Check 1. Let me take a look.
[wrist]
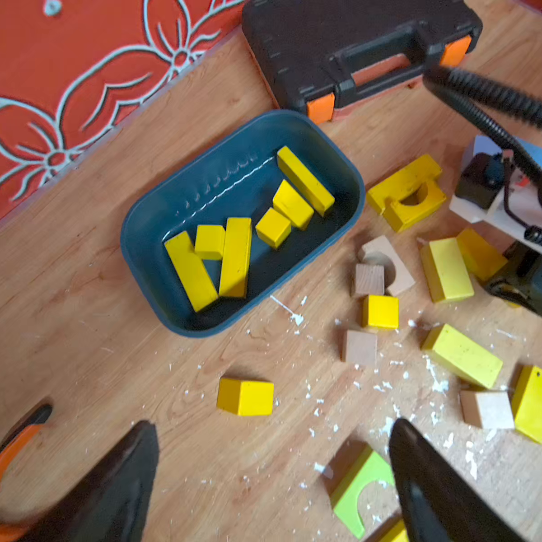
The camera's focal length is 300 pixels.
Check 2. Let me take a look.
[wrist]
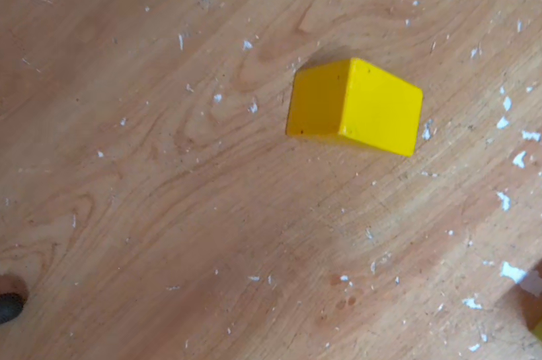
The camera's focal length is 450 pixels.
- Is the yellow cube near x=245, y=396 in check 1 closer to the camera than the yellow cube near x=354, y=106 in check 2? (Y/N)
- N
